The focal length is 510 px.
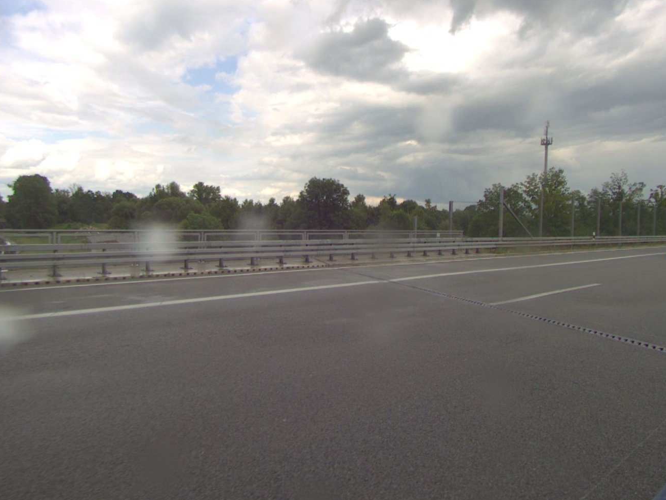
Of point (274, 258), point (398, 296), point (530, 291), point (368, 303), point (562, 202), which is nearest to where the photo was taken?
point (368, 303)

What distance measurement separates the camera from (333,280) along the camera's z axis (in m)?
13.5

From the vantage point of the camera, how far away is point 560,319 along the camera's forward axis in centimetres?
864

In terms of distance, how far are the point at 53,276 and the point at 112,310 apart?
5568 mm

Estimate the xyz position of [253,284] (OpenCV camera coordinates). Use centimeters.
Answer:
(-192, 80, 1216)

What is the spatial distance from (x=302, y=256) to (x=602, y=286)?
34.1 feet

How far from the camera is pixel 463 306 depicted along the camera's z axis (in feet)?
31.8

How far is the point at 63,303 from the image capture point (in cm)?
866

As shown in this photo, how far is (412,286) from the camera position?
12.6m

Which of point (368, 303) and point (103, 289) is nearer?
point (368, 303)

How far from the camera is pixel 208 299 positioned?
9.56 m

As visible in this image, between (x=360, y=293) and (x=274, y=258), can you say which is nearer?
(x=360, y=293)

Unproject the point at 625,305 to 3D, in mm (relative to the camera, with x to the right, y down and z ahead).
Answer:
(5535, 992, 10444)

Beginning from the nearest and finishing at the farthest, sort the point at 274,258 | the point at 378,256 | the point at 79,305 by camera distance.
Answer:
the point at 79,305
the point at 274,258
the point at 378,256

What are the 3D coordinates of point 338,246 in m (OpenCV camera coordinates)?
(0.17, -0.14, 20.45)

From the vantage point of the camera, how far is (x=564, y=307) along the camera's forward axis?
9798mm

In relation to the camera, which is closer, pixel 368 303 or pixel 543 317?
pixel 543 317

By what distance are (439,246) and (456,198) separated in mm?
7558

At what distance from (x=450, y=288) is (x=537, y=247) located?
2442cm

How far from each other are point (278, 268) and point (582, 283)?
28.1 ft

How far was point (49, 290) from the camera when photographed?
1046 centimetres

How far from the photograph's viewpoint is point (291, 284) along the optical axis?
12.2 meters

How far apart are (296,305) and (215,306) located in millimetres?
1431
